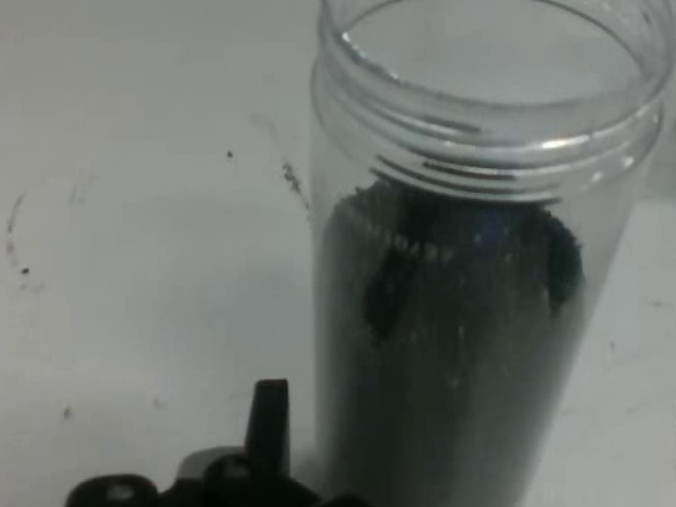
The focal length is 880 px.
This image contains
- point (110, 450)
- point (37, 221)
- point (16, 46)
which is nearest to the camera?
point (110, 450)

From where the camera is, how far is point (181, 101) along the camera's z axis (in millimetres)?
417

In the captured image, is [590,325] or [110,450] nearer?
[110,450]

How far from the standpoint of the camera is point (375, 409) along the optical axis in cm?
19.8

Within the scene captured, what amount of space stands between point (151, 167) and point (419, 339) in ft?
0.787

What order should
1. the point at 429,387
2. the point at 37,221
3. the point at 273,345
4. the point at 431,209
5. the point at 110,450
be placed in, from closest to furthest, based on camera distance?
the point at 431,209 → the point at 429,387 → the point at 110,450 → the point at 273,345 → the point at 37,221

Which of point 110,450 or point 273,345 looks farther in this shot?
point 273,345

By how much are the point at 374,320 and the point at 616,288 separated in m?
0.195

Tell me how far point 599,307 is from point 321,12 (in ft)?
0.693

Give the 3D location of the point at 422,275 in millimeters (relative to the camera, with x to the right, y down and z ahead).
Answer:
(15, 4, 161)

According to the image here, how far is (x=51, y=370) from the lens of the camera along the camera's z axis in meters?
0.313

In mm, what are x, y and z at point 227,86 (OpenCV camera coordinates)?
(-53, -80, 425)

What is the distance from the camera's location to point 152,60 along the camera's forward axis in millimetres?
438

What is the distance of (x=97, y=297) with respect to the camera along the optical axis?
0.336 meters

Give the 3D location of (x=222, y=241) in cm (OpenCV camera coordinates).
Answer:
(-4.7, -0.5, 35.6)

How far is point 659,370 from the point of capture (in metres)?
0.317

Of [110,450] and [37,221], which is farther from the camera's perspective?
[37,221]

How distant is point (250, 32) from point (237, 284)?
170mm

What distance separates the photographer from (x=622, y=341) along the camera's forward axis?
0.325 meters

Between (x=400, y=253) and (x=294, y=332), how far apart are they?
17.0 centimetres

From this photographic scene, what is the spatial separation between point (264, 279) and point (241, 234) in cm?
2.7

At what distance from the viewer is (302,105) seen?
0.414m

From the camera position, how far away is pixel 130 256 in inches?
13.79
